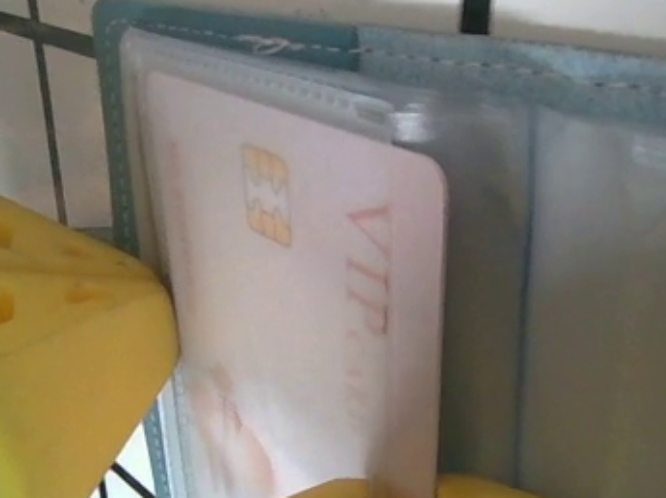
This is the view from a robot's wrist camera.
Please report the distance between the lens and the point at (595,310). Approx. 7.1 cm
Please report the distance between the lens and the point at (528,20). Approx. 7.3 cm
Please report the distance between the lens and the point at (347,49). Approx. 8.8 cm
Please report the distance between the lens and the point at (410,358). Approx. 8.1 cm
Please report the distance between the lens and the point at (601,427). Approx. 7.4 cm
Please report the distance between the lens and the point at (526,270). Approx. 7.6 cm
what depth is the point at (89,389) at Approx. 10.8 cm
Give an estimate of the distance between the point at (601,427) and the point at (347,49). Approx. 5.0 cm
